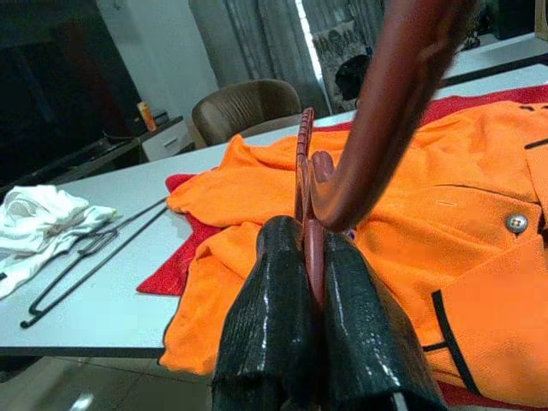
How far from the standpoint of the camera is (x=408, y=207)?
0.25m

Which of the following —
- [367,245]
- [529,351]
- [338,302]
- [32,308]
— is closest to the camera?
[338,302]

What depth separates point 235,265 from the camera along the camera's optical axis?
1.011 ft

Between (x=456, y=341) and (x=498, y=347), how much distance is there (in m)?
0.02

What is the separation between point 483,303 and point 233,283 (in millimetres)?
189

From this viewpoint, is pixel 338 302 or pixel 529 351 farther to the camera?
pixel 529 351

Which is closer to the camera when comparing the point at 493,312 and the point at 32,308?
the point at 493,312

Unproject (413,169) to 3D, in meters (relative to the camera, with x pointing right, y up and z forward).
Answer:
(0.127, 0.032, 0.321)

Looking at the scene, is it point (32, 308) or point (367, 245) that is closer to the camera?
point (367, 245)

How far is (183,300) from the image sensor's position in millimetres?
342

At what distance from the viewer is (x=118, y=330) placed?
1.224ft

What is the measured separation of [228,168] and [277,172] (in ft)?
0.57

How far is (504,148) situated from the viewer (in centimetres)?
27.0

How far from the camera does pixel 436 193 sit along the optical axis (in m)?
0.25

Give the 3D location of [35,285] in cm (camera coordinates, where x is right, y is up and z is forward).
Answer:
(-37.8, -12.9, 54.3)

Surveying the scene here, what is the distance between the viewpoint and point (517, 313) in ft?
0.62

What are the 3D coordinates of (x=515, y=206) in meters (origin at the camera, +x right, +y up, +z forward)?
(0.157, -0.002, 0.226)

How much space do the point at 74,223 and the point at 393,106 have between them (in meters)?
0.73

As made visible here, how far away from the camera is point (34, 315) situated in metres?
0.46

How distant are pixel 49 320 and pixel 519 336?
1.629 feet

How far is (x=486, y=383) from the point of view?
0.605ft

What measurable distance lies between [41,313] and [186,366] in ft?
0.97

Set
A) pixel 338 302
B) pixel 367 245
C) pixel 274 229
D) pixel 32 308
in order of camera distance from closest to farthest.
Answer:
pixel 338 302
pixel 274 229
pixel 367 245
pixel 32 308
